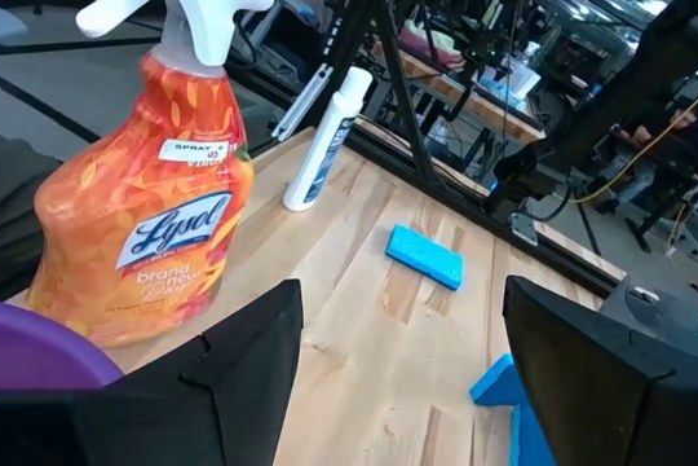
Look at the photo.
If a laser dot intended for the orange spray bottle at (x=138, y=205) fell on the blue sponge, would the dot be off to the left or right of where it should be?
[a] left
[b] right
[b]
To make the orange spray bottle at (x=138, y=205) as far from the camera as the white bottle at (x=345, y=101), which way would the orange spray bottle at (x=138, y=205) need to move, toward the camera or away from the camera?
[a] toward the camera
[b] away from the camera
[b]
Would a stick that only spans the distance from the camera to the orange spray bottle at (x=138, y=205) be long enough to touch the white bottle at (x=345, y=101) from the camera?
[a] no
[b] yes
[a]
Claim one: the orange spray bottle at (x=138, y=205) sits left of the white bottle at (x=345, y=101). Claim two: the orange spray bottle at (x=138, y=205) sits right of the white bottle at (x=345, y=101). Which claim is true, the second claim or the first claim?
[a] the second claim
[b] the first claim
[b]
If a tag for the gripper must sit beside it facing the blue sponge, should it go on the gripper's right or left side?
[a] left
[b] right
[b]
